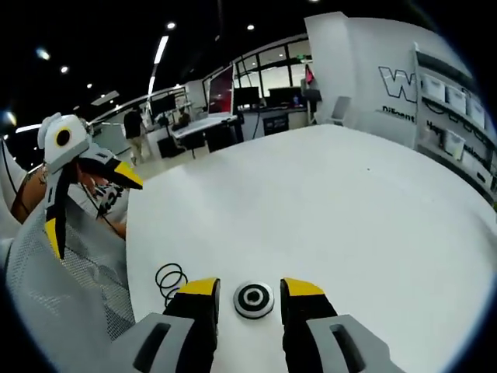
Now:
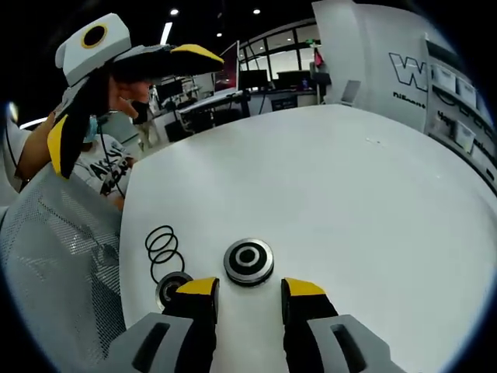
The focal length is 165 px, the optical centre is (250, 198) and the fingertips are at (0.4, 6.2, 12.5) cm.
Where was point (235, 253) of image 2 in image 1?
[243, 294]
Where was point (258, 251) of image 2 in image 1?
[262, 292]
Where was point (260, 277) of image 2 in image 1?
[264, 312]
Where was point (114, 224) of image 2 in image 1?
[119, 255]
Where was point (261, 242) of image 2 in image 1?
[264, 284]
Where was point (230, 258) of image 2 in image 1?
[238, 297]
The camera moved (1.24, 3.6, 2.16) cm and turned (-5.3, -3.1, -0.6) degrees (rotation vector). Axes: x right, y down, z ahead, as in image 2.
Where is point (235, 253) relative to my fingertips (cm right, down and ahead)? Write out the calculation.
Match in image 1: (243, 294)
Lens distortion: too large to triangulate
Depth by eye ≈ 13.3 cm
Right of the camera ≈ -1.2 cm
Down from the camera ≈ 4.7 cm
From the fingertips = (right, down, depth) − fingertips = (-1.2, 4.7, 13.3) − (0.4, 6.2, 12.5) = (-1.6, -1.5, 0.8) cm
Between the fingers? maybe
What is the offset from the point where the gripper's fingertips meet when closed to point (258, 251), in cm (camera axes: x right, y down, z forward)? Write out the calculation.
Match in image 1: (262, 292)
Lens distortion: too large to triangulate
Depth by eye ≈ 13.1 cm
Right of the camera ≈ 0.6 cm
Down from the camera ≈ 4.4 cm
From the fingertips = (right, down, depth) − fingertips = (0.6, 4.4, 13.1) − (0.4, 6.2, 12.5) = (0.2, -1.8, 0.6) cm
Between the fingers? maybe
